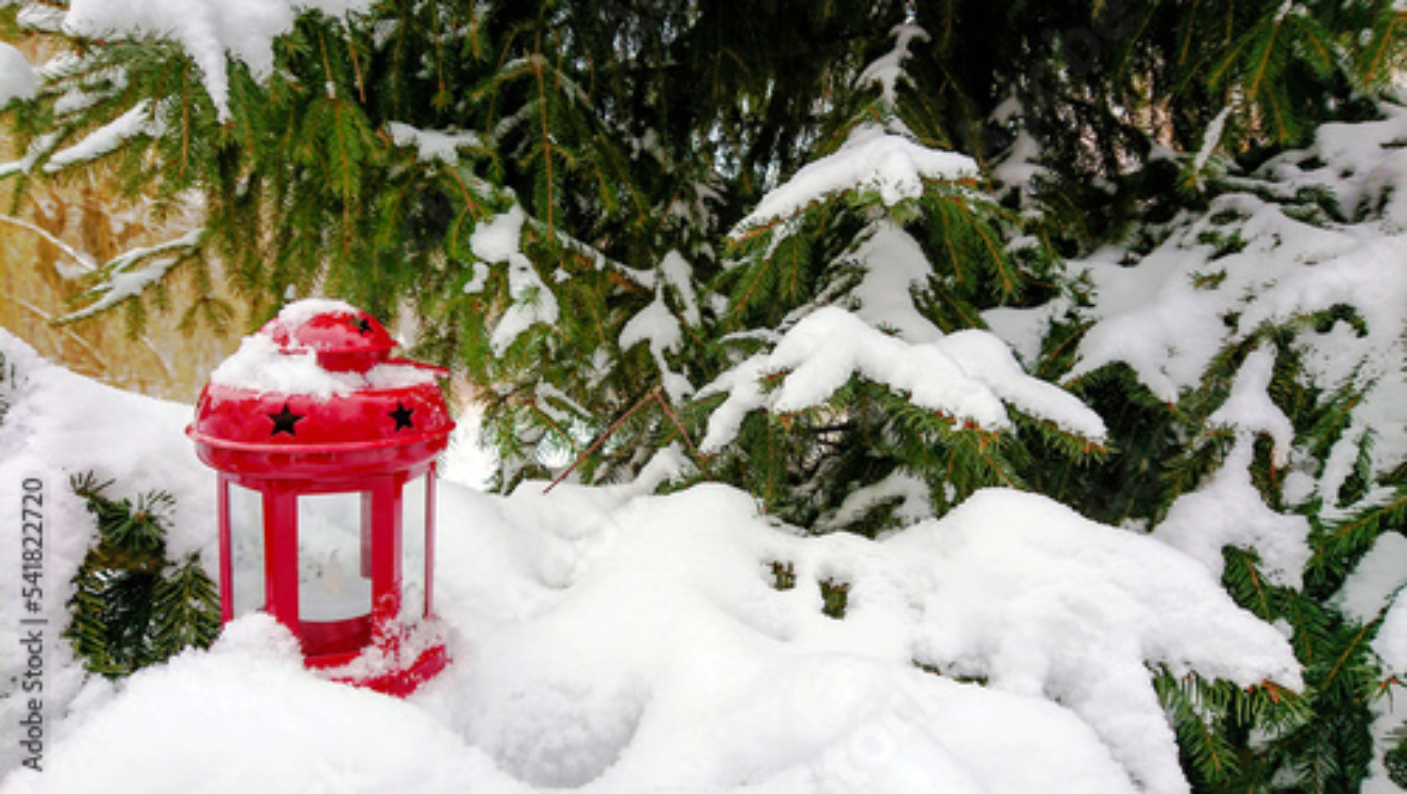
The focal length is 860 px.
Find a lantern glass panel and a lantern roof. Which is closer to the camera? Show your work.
Lantern glass panel: pixel (415, 547), depth ≈ 53.0 cm
Lantern roof: pixel (319, 401), depth ≈ 41.9 cm
Depths: 41.9 < 53.0
Closer to the camera: lantern roof
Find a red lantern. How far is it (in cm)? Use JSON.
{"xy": [330, 491], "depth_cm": 44.0}
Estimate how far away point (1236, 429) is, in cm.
64.0
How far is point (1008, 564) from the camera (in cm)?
51.1
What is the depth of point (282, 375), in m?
0.426
